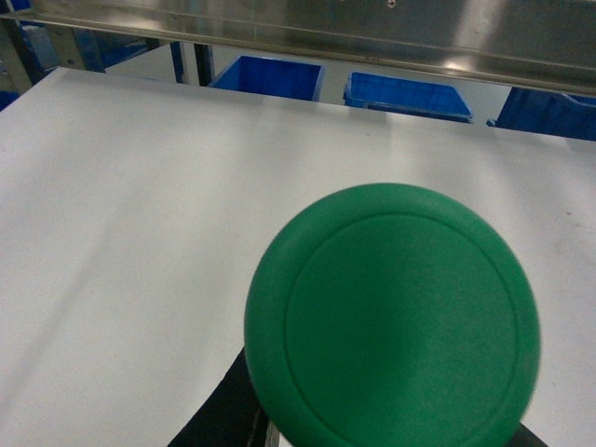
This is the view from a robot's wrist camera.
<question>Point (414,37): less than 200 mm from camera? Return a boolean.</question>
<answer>False</answer>
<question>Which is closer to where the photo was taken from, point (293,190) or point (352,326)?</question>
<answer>It's point (352,326).</answer>
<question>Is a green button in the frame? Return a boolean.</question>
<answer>True</answer>
